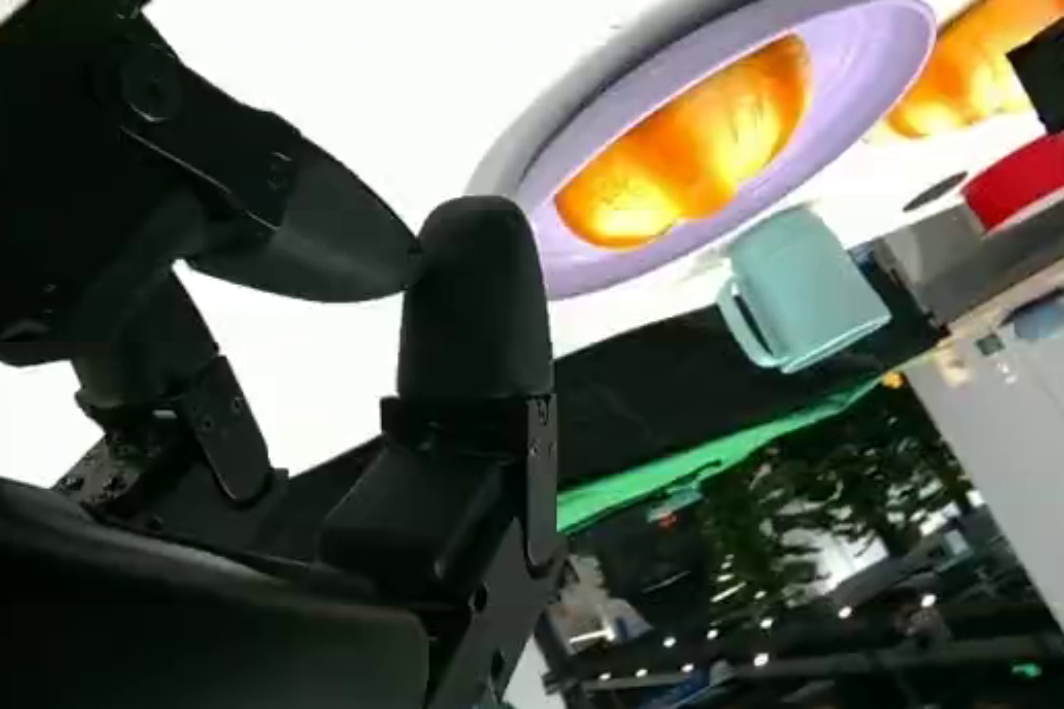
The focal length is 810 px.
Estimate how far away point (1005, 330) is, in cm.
225.8
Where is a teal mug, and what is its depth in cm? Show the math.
Position in the image: (794, 283)
Opposite edges: (730, 332), (851, 256)
Span in pixels = √((851 − 730)² + (332 − 256)²) = 143 px
Real span ≈ 9.4 cm
Depth = focal length × real span ÷ span in pixels = 810 × 9.4 ÷ 143 = 53.2 cm
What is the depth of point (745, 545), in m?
4.171
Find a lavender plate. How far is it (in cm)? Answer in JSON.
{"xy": [887, 38], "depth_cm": 32.0}
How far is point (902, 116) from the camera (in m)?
0.388
